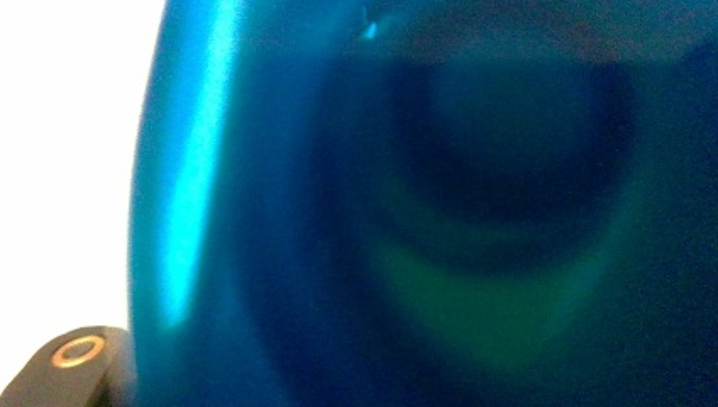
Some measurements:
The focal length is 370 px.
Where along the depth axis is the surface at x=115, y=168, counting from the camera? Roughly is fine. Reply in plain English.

Close to 196 millimetres.

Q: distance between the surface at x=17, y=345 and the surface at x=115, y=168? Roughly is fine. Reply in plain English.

Best guess: 98 millimetres.

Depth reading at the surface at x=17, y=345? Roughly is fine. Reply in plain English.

Its depth is about 182 millimetres.

